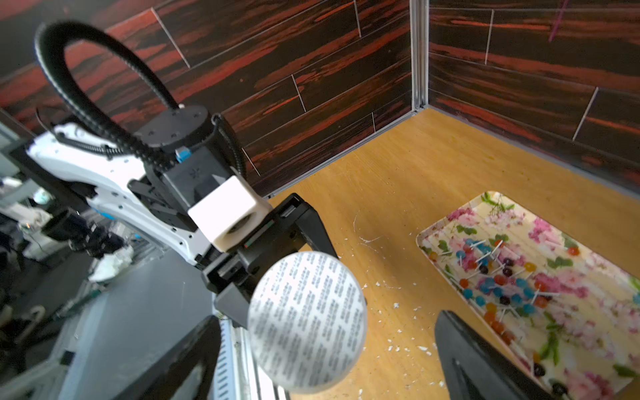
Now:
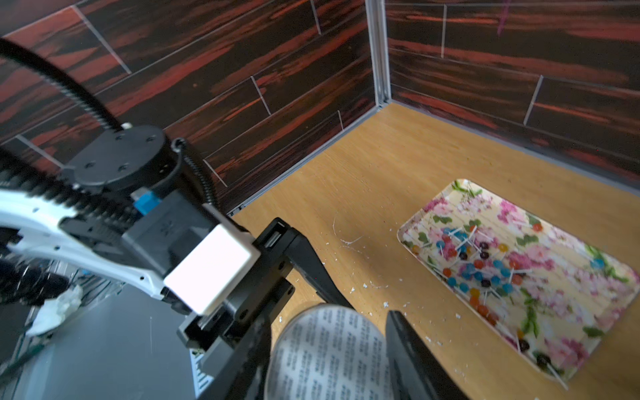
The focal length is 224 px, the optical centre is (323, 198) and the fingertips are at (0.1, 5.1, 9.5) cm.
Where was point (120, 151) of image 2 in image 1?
[174, 123]
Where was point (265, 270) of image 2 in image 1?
[277, 233]
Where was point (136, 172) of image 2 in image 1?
[183, 138]
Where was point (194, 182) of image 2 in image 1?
[226, 152]
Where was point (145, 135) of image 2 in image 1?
[194, 112]
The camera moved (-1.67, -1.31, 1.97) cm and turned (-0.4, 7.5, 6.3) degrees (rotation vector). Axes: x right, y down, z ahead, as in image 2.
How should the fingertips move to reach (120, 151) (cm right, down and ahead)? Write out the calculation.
Same point in image 1: (174, 123)
Lens distortion: small, but non-square pixels can throw off triangulation
Depth by eye ≈ 15.2 cm
Right of the camera ≈ -13.9 cm
Down from the camera ≈ -3.0 cm
From the fingertips = (right, down, depth) - fingertips = (-13.9, -3.0, 15.2) - (0.1, 5.1, 9.5) = (-14.0, -8.1, 5.7) cm
Between the fingers? no
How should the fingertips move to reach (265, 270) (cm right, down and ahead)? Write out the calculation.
Same point in image 1: (277, 233)
Lens distortion: small, but non-square pixels can throw off triangulation
Depth by eye ≈ 16.3 cm
Right of the camera ≈ -4.3 cm
Down from the camera ≈ 4.9 cm
From the fingertips = (right, down, depth) - fingertips = (-4.3, 4.9, 16.3) - (0.1, 5.1, 9.5) = (-4.4, -0.2, 6.8) cm
Between the fingers? no
